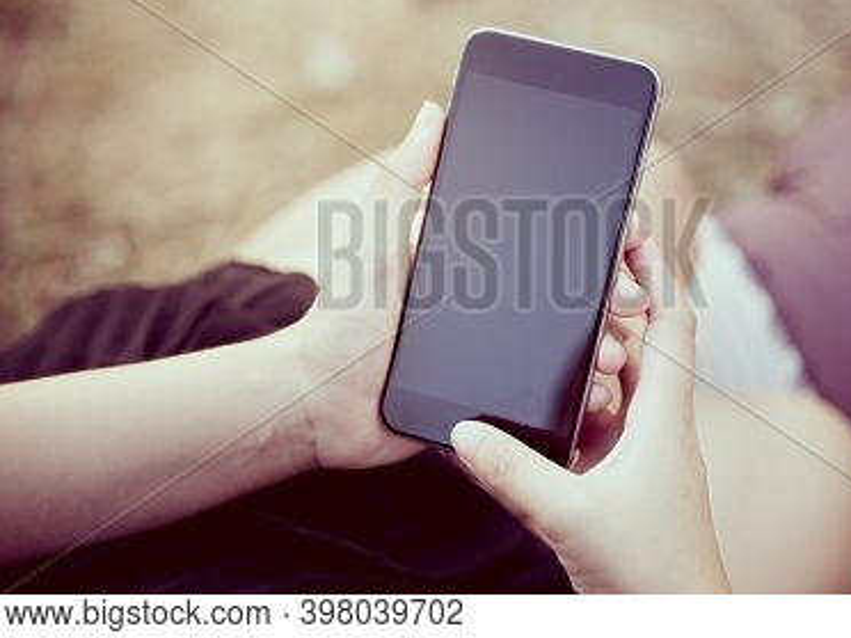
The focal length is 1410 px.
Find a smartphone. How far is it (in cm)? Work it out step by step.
Position in the image: (522, 241)
Opposite edges: (449, 442), (568, 49)
Apparent size = √((568 - 449)² + (442 - 49)²) = 411 px
Real size ≈ 13.6 cm
Distance = focal length × real size / apparent size = 1410 × 13.6 / 411 = 46.7 cm
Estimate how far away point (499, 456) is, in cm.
42.5
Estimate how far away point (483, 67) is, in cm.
46.8
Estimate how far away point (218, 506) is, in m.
0.459
